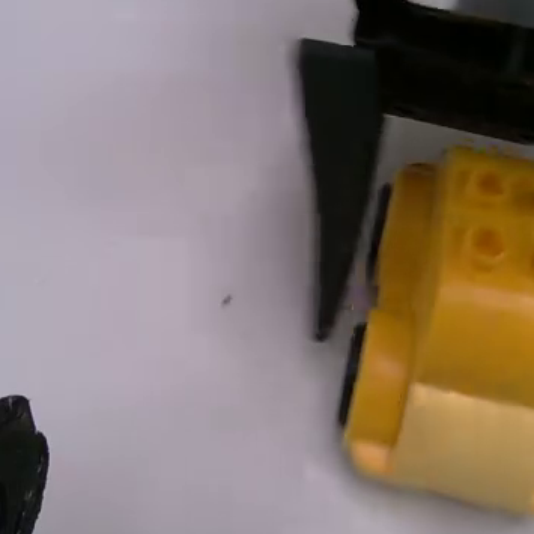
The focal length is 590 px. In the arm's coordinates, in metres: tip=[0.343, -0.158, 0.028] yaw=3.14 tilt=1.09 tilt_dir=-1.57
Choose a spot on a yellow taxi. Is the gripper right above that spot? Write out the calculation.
Yellow taxi: pixel (501, 340)
Where the gripper would land: (325, 509)
Error right in the image: about 0.037 m
Error up in the image: about 0.023 m
Image right, in the arm's axes = (cos(yaw), sin(yaw)) = (cos(3.14), sin(3.14)) = (-1.000, 0.002)
Image up, in the arm's axes = (-sin(yaw), cos(yaw)) = (-0.002, -1.000)
Move = error right * image right + error up * image up = 0.037 * (-1.000, 0.002) + 0.023 * (-0.002, -1.000) = (-0.037, -0.023) m
Goal = tip + move = (0.343, -0.158) + (-0.037, -0.023) = (0.306, -0.181) m
Distance to move = sqrt((-0.037)^2 + (-0.023)^2) = 0.044 m
Lined up (within 0.02 m)? 0.044 >= 0.02, so no
